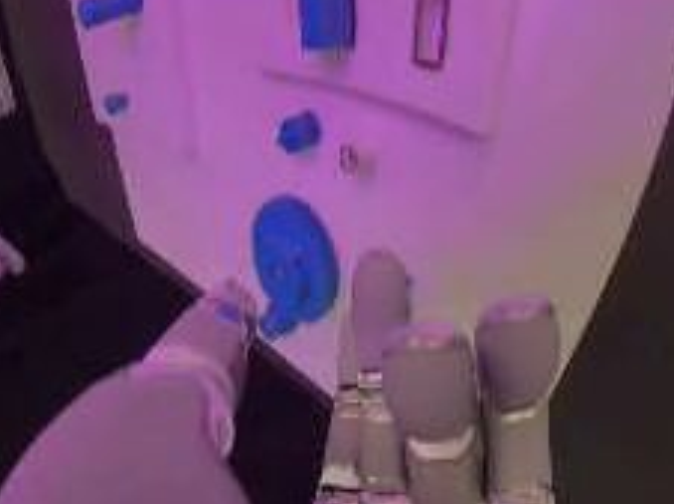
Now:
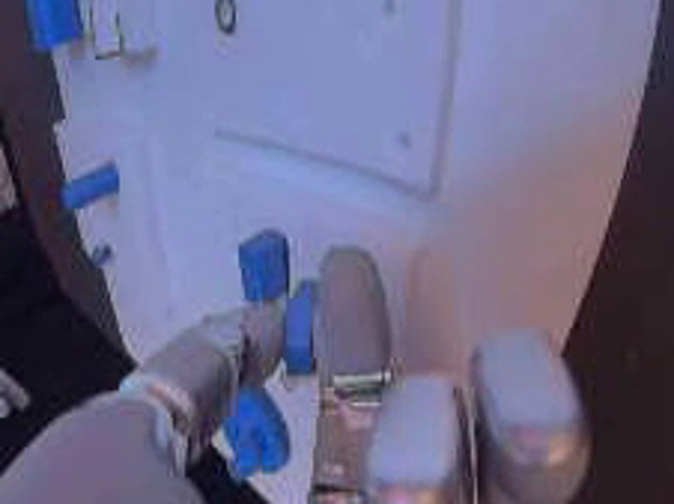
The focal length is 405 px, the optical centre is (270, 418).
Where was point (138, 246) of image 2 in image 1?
[160, 86]
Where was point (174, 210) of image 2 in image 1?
[208, 10]
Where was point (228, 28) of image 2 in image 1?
out of view
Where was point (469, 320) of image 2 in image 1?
[580, 30]
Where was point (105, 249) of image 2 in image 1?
[120, 96]
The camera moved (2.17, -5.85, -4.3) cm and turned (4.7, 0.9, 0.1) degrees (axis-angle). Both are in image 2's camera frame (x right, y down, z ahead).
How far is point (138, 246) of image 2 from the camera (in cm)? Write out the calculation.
Match in image 1: (160, 86)
Lens distortion: too large to triangulate
Estimated depth: about 28.4 cm
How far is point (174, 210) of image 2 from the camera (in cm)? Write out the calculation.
Match in image 1: (208, 10)
Lens distortion: too large to triangulate
Estimated depth: about 23.0 cm
